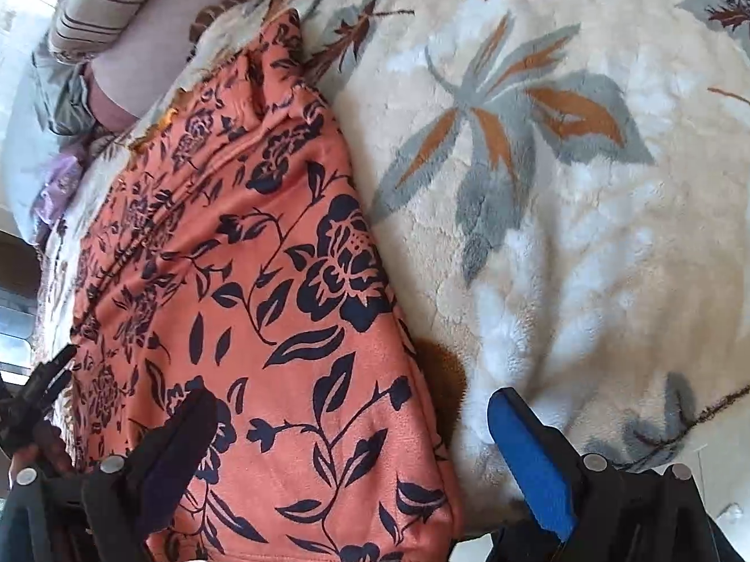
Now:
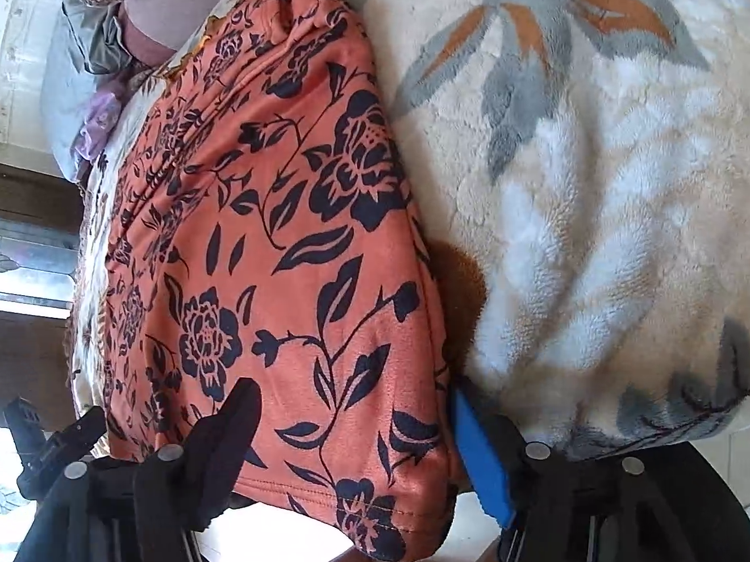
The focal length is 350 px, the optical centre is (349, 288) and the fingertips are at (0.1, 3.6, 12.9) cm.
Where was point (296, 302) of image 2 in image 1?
[291, 394]
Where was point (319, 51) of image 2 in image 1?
[298, 149]
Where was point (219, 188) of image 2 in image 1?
[197, 276]
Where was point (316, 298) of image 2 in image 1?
[311, 391]
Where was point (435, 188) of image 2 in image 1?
[416, 292]
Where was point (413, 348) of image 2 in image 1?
[411, 430]
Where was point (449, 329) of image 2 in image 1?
[438, 413]
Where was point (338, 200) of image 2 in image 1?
[326, 301]
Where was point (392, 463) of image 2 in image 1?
[403, 525]
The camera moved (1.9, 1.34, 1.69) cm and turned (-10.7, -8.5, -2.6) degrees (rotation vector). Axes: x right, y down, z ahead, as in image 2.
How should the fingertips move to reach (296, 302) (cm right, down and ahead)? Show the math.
In image 1: (291, 394)
Lens distortion: small
With the camera's turn undone = (291, 394) rotated by (10.7, 8.5, 2.6) degrees = (342, 323)
Shift in x = 342 - 296 = 46 px
Pixels from centre = 342 - 349 = -7 px
Depth = (focal length * move right - pixels from centre * move ahead) / shift = (350 * 1.9 - (-7) * 1.69) / 46 = (665 - (-11.83)) / 46 = 676.83 / 46 = 14.7 cm
Right of the camera = (x - centre x) * depth / focal length = (296 - 349) * 14.7 / 350 = -2.2 cm
Down from the camera = (y - centre y) * depth / focal length = (302 - 288) * 14.7 / 350 = 0.6 cm
Offset = (right, down, depth) - fingertips = (-2.2, 0.6, 14.7) - (0.1, 3.6, 12.9) = (-2.3, -3.0, 1.8) cm
If I closed now, would that point be between the fingertips? no
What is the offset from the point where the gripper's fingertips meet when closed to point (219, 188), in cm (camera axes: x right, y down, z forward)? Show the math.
In image 1: (197, 276)
Lens distortion: small
With the camera's turn undone = (197, 276) rotated by (10.7, 8.5, 2.6) degrees = (255, 206)
Shift in x = 255 - 219 = 36 px
Pixels from centre = 255 - 349 = -94 px
Depth = (focal length * move right - pixels from centre * move ahead) / shift = (350 * 1.9 - (-94) * 1.69) / 36 = (665 - (-158.86)) / 36 = 823.86 / 36 = 22.9 cm
Right of the camera ~ -9.3 cm
Down from the camera ~ -7.2 cm
Offset = (right, down, depth) - fingertips = (-9.3, -7.2, 22.9) - (0.1, 3.6, 12.9) = (-9.4, -10.8, 10.0) cm
If I closed now, would that point be between the fingertips? no
